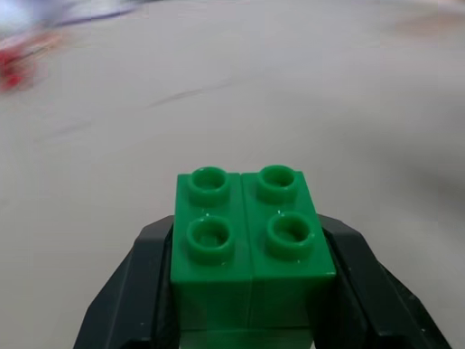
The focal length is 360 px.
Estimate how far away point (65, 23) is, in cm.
44.9
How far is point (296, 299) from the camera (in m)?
0.071
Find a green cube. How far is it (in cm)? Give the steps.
Position in the image: (247, 252)
Edges: (170, 266), (333, 262)
Apparent size = √((333 − 170)² + (266 − 262)²) = 163 px
Physical size ≈ 3.1 cm
Depth = focal length × physical size ÷ apparent size = 360 × 3.1 ÷ 163 = 6.8 cm
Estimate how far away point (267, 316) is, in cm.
7.5
